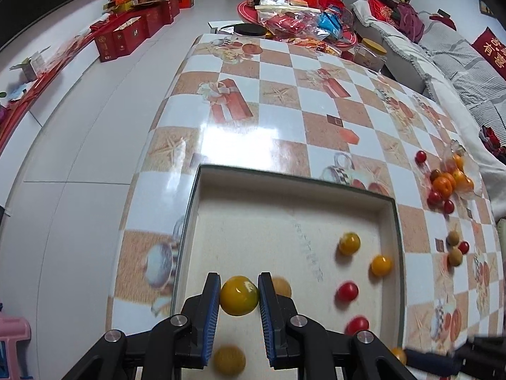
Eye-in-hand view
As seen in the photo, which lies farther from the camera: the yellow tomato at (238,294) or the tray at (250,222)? the tray
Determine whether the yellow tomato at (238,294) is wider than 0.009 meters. yes
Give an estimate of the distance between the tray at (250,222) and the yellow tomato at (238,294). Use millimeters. 103 millimeters
